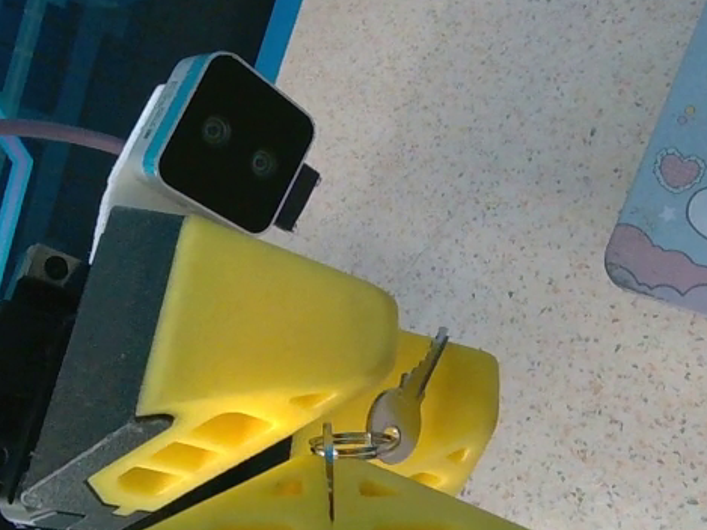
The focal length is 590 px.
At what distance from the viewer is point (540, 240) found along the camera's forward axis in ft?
1.176

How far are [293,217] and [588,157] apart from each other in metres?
0.225

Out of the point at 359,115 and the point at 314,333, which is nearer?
the point at 314,333

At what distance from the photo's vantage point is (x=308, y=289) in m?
0.094

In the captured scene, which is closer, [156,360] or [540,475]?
[156,360]

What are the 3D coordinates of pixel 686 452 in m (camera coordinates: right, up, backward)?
(0.154, -0.087, -0.277)

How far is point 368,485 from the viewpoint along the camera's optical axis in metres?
0.081

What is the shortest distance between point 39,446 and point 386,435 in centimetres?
6.5

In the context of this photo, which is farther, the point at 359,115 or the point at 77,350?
the point at 359,115

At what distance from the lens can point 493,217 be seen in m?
0.388

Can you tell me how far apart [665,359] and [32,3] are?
622mm

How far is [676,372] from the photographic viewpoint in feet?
0.945

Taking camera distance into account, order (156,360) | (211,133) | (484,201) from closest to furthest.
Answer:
(156,360), (211,133), (484,201)

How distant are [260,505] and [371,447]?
4.8 centimetres

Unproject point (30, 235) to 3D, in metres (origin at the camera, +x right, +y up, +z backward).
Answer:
(-0.350, 0.032, -0.620)

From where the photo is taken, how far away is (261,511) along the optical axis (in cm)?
7.3

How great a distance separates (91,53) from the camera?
60.7 cm

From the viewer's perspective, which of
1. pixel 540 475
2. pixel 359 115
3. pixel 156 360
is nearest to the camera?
pixel 156 360

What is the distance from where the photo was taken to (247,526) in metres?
0.071

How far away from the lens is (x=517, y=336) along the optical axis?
35.7 centimetres

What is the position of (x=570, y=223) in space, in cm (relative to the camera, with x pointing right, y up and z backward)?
(12.5, 2.4, -34.5)

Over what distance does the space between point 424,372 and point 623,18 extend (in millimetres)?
311

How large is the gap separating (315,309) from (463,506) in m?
0.036
